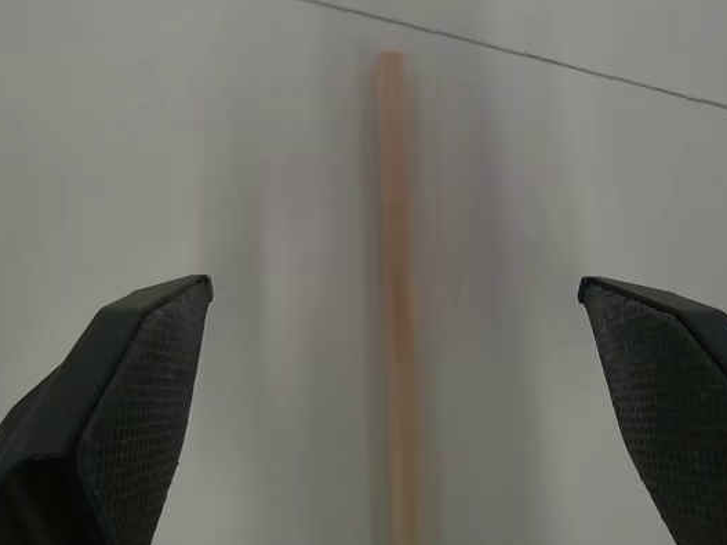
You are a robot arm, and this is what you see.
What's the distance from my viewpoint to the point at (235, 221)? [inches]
It's roughly 5.9 in from the lens.
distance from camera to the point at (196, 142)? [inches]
It's 6.0 in away.
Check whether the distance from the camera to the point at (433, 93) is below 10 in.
yes
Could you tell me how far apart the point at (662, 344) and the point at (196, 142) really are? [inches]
Around 4.9 in.
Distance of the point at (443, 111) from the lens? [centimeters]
Its depth is about 16.9 cm.
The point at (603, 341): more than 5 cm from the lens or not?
yes
